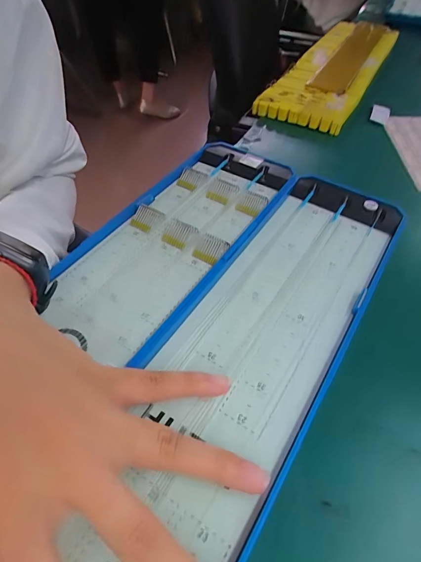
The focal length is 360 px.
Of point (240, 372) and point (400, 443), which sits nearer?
point (240, 372)

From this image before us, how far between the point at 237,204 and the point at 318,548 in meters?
0.459

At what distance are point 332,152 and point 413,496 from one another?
43.2cm

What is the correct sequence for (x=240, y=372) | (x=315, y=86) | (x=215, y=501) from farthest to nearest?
(x=315, y=86) > (x=240, y=372) > (x=215, y=501)

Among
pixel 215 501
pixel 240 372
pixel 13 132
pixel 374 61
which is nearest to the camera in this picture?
pixel 215 501

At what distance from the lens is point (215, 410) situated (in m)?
0.176

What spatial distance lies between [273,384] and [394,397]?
0.363 meters

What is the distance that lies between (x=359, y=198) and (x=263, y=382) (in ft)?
0.553

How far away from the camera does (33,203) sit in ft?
0.824

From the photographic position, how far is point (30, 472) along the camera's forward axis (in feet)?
0.404

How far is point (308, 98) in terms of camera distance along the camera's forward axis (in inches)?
15.23

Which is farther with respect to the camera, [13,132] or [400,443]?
[400,443]

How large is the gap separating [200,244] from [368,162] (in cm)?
22.5

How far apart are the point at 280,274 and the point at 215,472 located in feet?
0.408

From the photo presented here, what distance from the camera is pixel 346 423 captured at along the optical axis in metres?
0.487

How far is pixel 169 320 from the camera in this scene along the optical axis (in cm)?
20.6

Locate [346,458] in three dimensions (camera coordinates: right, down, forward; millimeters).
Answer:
(183, 239, 481)

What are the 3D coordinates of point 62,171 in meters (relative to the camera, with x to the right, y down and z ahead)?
(-0.126, -0.093, 0.303)

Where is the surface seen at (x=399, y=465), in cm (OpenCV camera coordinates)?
(24.4, 23.7, 46.1)

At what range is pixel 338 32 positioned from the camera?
52.9 centimetres

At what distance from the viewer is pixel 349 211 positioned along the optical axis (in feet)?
0.875

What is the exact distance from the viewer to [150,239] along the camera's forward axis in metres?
0.252

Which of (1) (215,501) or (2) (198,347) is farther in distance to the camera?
(2) (198,347)
